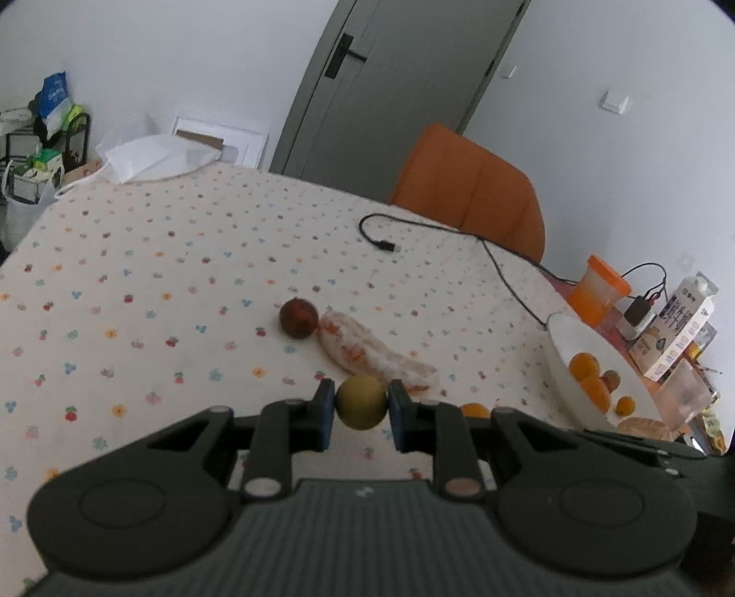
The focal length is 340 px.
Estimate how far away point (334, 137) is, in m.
1.497
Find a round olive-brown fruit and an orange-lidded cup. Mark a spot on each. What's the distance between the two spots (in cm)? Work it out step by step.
Round olive-brown fruit: pixel (361, 397), depth ≈ 13.3 cm
Orange-lidded cup: pixel (601, 287), depth ≈ 47.6 cm
Difference in the image plane ≈ 40.8 cm
Depth difference = 47.6 - 13.3 = 34.3 cm
Straight-line distance = √(difference in the image plane² + depth difference²) = √(40.8² + 34.3²) = 53.3 cm
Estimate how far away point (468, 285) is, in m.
0.394
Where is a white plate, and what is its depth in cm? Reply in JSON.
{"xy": [568, 336], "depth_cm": 35.0}
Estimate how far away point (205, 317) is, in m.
0.192
